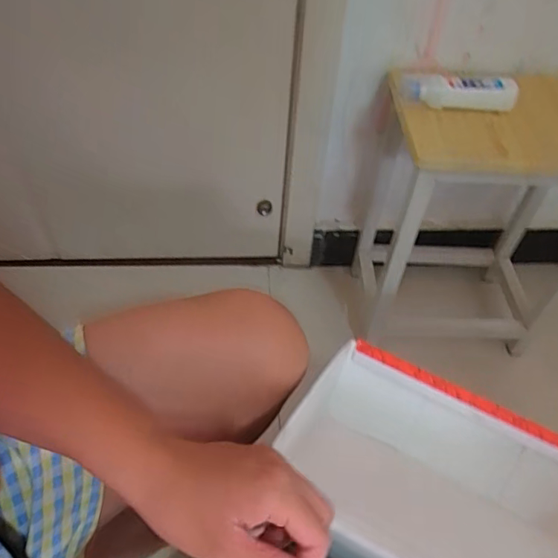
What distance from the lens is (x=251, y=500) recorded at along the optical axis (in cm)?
26.4

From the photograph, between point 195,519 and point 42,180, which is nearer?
point 195,519

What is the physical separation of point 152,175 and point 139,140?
73mm

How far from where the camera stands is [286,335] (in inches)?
17.17

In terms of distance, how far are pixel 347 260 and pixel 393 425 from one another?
0.58m

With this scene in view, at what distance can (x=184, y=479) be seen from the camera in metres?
0.27

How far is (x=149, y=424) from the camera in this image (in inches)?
12.07

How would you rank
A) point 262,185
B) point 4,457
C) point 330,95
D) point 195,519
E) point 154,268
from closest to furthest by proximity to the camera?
point 195,519, point 4,457, point 330,95, point 262,185, point 154,268

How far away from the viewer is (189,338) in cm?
41.0

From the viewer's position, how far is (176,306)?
0.45 metres

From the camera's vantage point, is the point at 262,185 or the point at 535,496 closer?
the point at 535,496

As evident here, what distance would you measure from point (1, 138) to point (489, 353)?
0.98 metres

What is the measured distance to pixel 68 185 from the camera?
0.92m

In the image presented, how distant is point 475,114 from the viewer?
0.70m

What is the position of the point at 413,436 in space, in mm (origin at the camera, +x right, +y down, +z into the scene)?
(141, 166, 529)

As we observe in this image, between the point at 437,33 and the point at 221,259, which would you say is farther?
the point at 221,259

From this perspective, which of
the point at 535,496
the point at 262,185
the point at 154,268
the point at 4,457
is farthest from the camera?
the point at 154,268

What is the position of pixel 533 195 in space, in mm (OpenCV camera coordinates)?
(460, -151, 926)

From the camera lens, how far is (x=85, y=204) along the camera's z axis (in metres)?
0.96

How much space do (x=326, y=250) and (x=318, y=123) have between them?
0.975 ft

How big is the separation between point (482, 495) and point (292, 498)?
0.32 m

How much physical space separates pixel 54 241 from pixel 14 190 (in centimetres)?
13.8

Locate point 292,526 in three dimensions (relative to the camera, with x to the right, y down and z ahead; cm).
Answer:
(0.7, 13.7, 27.5)
